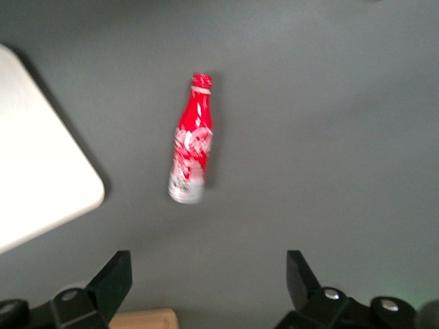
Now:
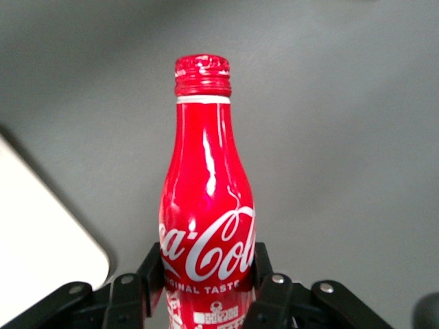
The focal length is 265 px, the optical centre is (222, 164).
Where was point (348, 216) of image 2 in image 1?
[308, 184]
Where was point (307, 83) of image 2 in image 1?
[298, 66]
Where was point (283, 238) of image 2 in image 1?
[251, 193]
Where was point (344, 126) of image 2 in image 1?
[321, 109]
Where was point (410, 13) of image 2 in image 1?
[400, 19]
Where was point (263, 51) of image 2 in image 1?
[266, 29]
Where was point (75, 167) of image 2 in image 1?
[84, 102]
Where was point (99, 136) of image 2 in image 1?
[109, 78]
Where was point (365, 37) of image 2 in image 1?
[357, 34]
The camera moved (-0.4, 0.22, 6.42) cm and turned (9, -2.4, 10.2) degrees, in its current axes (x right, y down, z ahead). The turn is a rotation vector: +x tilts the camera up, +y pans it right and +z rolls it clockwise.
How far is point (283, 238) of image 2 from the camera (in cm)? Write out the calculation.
In image 1: (251, 193)
Lens distortion: small
With the camera's turn undone = (251, 193) rotated by (-9, 2.4, -10.2) degrees = (272, 229)
Shift in x = 272 − 283 = -11 px
Pixels from centre = 272 − 222 = 50 px
Depth = (focal length × move right − pixels from centre × move ahead) / shift = (265 × (-0.4) − 50 × 6.42) / (-11) = (-106 − 321) / (-11) = -427 / (-11) = 38.8 cm
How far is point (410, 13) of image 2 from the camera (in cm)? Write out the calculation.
In image 1: (400, 19)
Lens distortion: small
With the camera's turn undone = (400, 19) rotated by (-9, 2.4, -10.2) degrees = (378, 38)
Shift in x = 378 − 410 = -32 px
Pixels from centre = 378 − 222 = 156 px
Depth = (focal length × move right − pixels from centre × move ahead) / shift = (265 × (-0.4) − 156 × 6.42) / (-32) = (-106 − 1001.52) / (-32) = -1107.52 / (-32) = 34.6 cm
